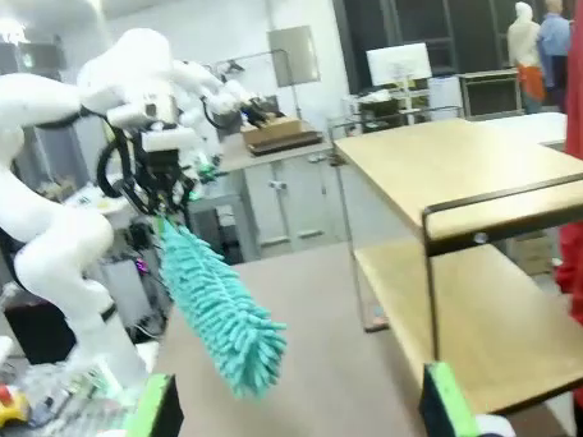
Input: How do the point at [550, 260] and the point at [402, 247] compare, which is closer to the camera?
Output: The point at [402, 247].
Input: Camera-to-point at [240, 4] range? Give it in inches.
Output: 206.7 in.
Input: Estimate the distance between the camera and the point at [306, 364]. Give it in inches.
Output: 28.8 in.
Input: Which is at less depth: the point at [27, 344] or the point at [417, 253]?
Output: The point at [417, 253].
